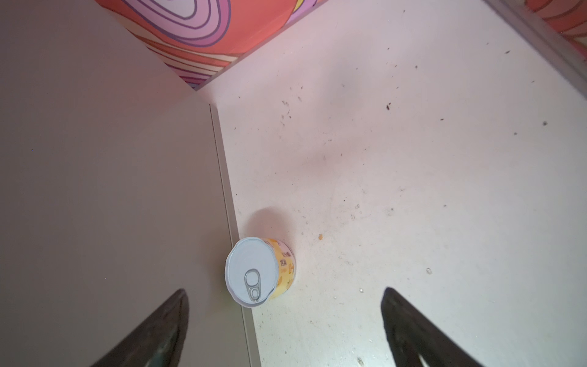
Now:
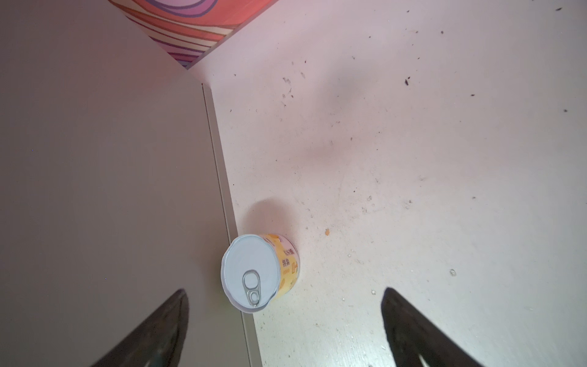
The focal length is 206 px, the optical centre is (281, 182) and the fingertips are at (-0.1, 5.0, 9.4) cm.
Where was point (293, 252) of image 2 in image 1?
[290, 255]
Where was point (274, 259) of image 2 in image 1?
[273, 259]
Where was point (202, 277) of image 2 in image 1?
[206, 277]
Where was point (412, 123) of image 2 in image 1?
[393, 141]
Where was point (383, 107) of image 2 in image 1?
[368, 128]
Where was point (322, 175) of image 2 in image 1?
[316, 186]
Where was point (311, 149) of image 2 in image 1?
[306, 163]
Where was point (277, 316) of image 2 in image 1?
[274, 315]
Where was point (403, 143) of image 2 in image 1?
[385, 159]
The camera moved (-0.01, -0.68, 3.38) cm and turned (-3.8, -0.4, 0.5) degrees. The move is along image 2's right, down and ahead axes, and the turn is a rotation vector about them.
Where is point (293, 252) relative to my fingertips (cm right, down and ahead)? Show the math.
In image 1: (290, 255)
Lens distortion: small, but non-square pixels can throw off triangulation
Depth ~ 25.8 cm
Right of the camera ~ 1.5 cm
Down from the camera ~ 8.2 cm
Offset = (right, down, depth) - fingertips = (1.5, 8.2, 25.8) - (-0.1, 5.0, 9.4) = (1.6, 3.2, 16.4) cm
Between the fingers? no
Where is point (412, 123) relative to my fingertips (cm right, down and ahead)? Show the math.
In image 1: (393, 141)
Lens distortion: small
Corrected for the turn = (393, 141) rotated by (3.8, 0.4, -0.5) degrees = (396, 125)
Parallax in x = 396 - 412 = -16 px
Pixels from centre = 396 - 281 = 115 px
Depth = (focal length * move right - pixels from centre * move ahead) / parallax = (206 * (-0.01) - 115 * 3.38) / (-16) = (-2.06 - 388.7) / (-16) = -390.76 / (-16) = 24.4 cm
Right of the camera ~ 15.7 cm
Down from the camera ~ -6.7 cm
Offset = (right, down, depth) - fingertips = (15.7, -6.7, 24.4) - (-0.1, 5.0, 9.4) = (15.8, -11.7, 15.0) cm
Between the fingers? no
